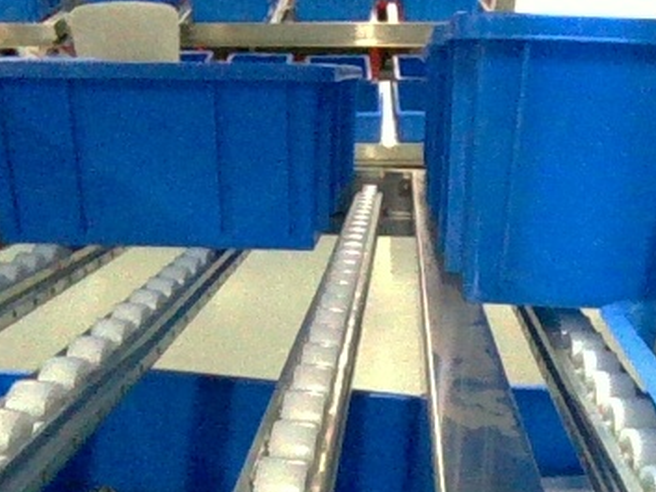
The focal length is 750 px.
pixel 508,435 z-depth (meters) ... 0.33
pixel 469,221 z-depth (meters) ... 0.47
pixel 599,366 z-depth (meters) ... 0.44
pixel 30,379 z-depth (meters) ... 0.43
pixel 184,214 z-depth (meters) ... 0.73
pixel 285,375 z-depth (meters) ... 0.45
